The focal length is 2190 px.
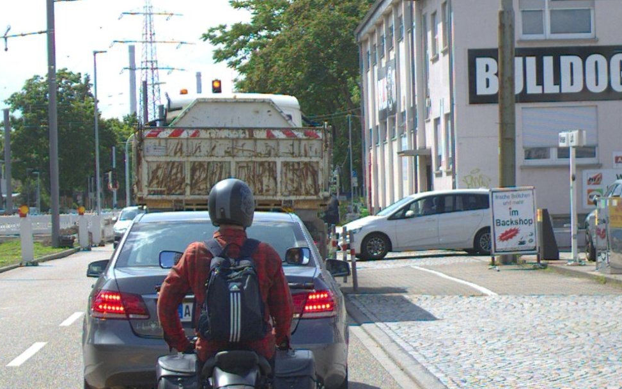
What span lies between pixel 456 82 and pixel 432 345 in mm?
39223

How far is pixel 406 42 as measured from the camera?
79.0 m

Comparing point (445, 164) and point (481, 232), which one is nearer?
point (481, 232)

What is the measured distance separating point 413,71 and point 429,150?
37.2 ft

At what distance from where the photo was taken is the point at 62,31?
76.6 m

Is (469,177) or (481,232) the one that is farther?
(469,177)

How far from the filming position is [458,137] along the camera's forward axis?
2458 inches

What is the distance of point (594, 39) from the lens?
5635cm

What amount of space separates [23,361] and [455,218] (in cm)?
3229

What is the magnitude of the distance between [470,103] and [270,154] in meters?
30.7

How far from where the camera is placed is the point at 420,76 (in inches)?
2936

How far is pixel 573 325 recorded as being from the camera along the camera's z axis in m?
24.6

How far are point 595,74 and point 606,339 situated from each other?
34.6 metres

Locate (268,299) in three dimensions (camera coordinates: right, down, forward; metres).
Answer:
(-0.21, 0.52, 10.99)

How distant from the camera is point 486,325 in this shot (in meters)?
25.4

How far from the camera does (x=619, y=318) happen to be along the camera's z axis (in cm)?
2545

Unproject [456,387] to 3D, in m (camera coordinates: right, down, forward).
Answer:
(1.19, 1.57, 17.92)

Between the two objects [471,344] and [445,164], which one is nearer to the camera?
[471,344]

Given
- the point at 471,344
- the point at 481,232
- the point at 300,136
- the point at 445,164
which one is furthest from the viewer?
the point at 445,164

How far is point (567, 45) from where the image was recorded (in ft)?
184

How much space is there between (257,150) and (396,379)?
938cm

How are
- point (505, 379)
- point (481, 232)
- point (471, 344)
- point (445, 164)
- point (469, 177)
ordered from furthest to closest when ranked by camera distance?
point (445, 164), point (469, 177), point (481, 232), point (471, 344), point (505, 379)

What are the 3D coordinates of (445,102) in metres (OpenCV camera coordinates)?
(4.05, -2.74, 65.85)
